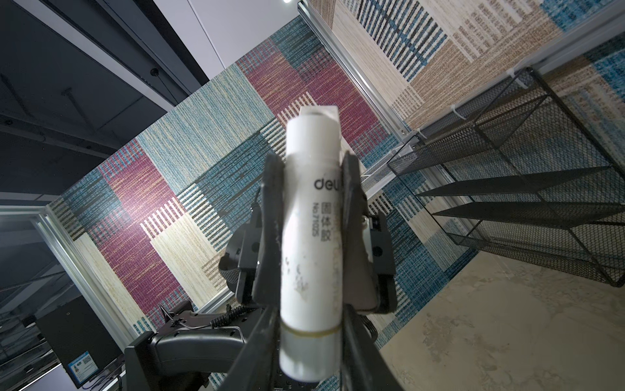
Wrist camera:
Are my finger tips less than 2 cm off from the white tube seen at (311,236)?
No.

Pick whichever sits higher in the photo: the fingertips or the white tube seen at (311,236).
The white tube seen at (311,236).

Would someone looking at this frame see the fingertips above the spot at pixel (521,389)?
Yes.

